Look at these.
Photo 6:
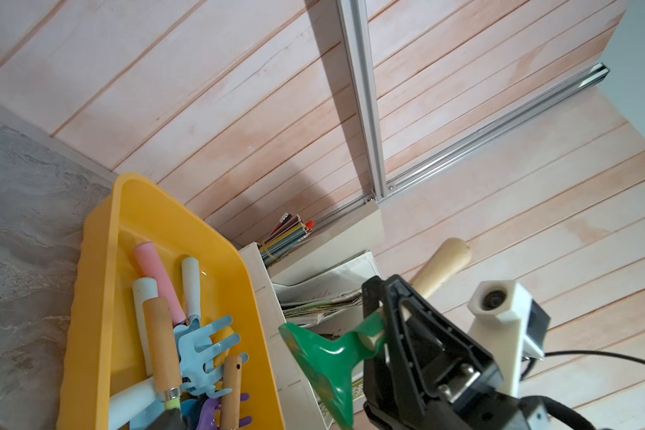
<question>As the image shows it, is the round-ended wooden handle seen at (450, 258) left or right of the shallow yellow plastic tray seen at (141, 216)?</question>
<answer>right</answer>
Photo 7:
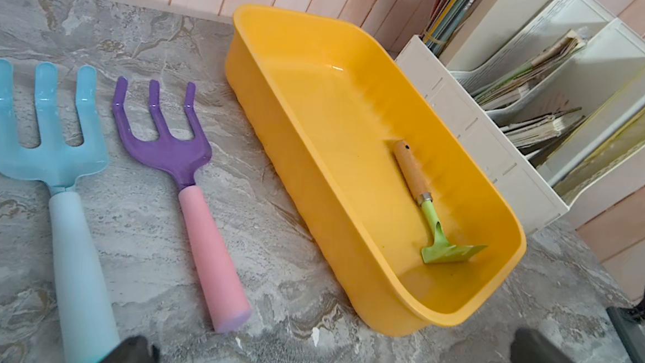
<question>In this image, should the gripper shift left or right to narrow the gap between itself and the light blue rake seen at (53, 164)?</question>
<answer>left</answer>
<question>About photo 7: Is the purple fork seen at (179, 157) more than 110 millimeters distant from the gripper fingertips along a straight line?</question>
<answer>yes</answer>
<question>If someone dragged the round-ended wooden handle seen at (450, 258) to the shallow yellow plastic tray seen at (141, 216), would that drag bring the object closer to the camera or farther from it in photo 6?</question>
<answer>farther</answer>
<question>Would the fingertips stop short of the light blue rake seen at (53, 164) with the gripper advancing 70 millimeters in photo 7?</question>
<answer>yes</answer>
